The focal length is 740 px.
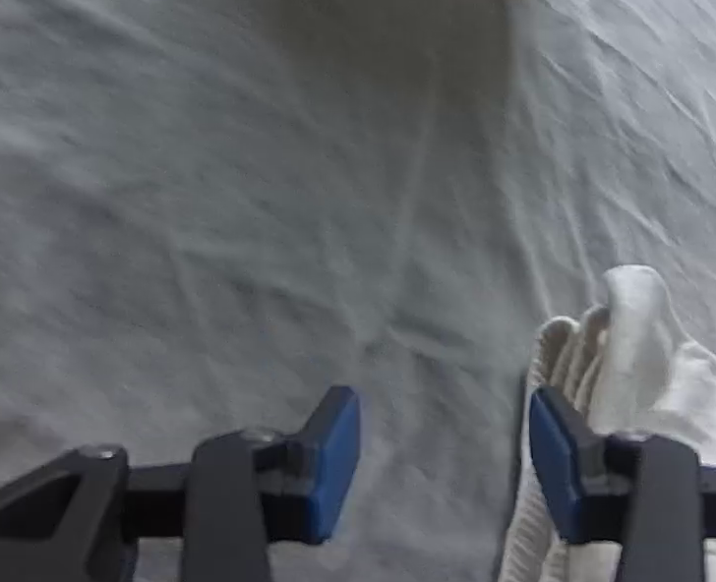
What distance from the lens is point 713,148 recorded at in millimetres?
435

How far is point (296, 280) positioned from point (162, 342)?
0.05m

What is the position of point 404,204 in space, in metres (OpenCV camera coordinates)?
(0.015, -0.029, 0.244)

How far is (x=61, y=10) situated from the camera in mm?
189

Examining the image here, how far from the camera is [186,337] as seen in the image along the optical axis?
18.1 cm

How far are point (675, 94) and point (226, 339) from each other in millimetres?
364

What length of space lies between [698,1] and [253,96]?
0.50m

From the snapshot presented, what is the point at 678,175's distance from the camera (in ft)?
1.27

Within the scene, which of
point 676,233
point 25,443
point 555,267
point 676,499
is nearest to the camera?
point 676,499

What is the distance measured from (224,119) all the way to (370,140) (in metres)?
0.06

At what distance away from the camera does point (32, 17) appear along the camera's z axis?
0.18 m

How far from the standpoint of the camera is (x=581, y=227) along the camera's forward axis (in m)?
0.31

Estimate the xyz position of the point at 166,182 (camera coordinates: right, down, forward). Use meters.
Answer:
(-0.052, -0.029, 0.194)

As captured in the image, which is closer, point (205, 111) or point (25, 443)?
point (25, 443)

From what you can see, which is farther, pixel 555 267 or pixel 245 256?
pixel 555 267

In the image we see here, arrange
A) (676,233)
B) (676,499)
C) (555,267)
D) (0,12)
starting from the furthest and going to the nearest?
1. (676,233)
2. (555,267)
3. (0,12)
4. (676,499)

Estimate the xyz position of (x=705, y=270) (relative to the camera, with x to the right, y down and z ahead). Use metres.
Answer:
(0.188, -0.009, 0.368)

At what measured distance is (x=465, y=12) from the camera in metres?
0.31

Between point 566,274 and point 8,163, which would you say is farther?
point 566,274

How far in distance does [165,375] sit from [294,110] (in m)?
0.10

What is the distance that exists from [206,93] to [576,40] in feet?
0.80

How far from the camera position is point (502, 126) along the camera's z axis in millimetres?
295

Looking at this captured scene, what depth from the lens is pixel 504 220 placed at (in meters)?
0.28
